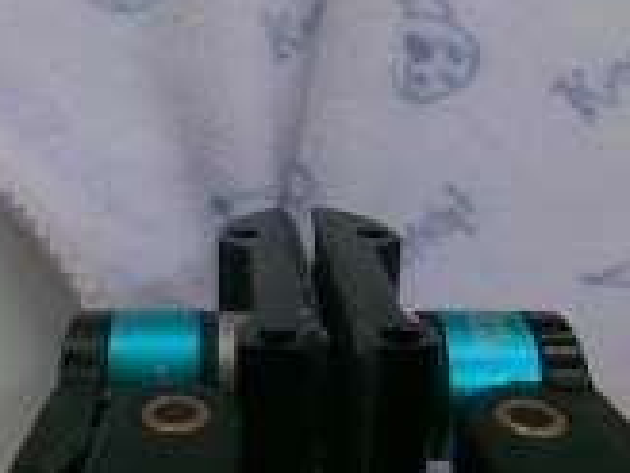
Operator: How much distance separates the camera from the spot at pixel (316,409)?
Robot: 89 mm.
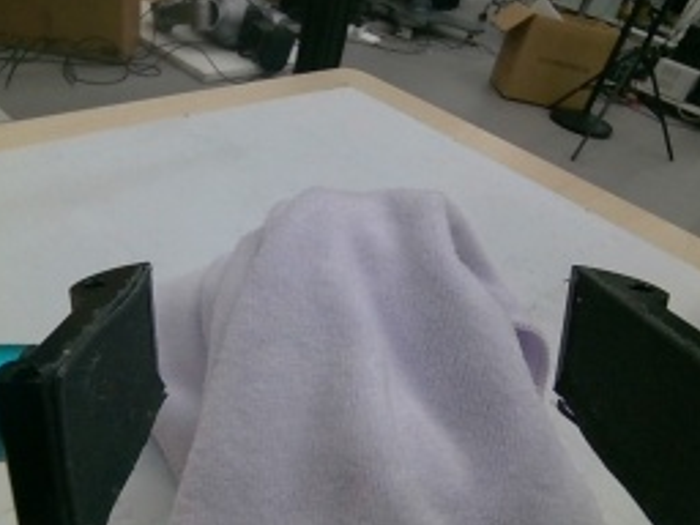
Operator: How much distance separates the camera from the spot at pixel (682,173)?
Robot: 2545 mm.
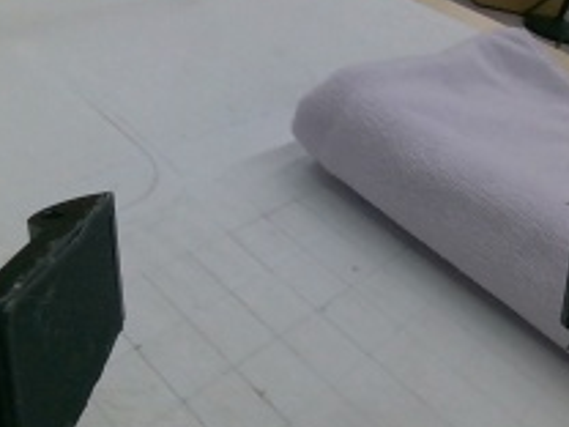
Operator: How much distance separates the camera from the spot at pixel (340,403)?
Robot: 183 mm.
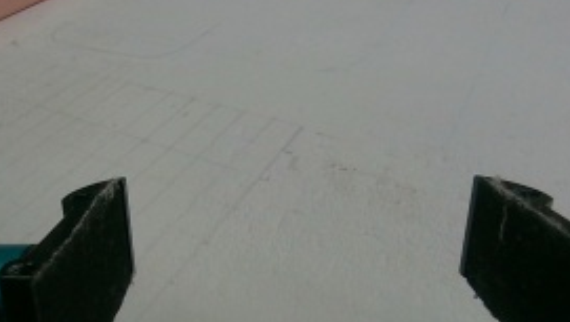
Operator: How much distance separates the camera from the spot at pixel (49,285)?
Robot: 63 mm.
